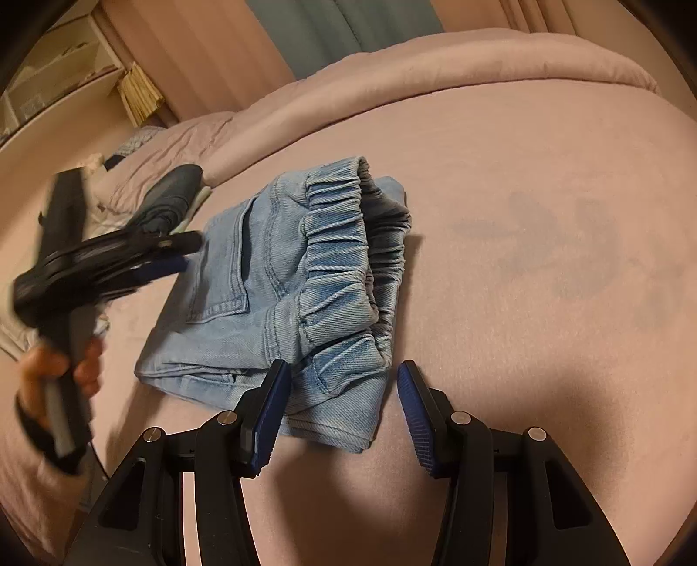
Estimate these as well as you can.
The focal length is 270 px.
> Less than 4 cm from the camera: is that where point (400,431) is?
No
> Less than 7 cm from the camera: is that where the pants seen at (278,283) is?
No
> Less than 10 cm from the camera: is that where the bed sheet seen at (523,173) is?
No
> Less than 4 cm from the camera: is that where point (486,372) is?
No
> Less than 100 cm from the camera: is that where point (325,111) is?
Yes
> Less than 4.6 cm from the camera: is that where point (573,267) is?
No
